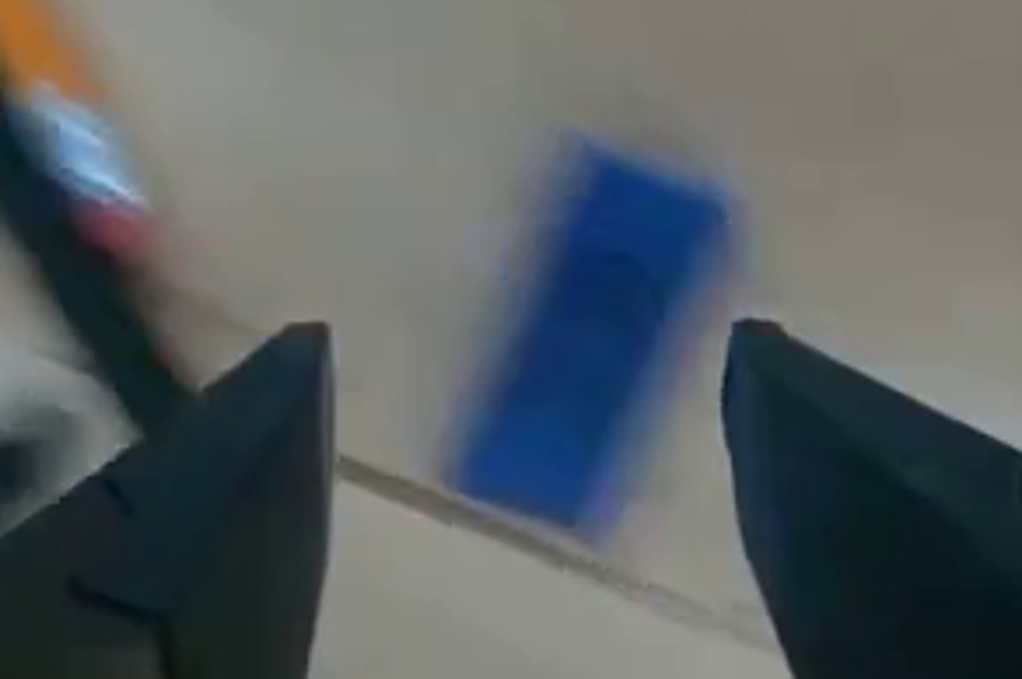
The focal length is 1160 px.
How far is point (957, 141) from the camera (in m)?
0.122
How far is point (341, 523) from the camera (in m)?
0.153
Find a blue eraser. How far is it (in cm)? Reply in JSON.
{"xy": [635, 246], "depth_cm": 13.3}
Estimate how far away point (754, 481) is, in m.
0.100
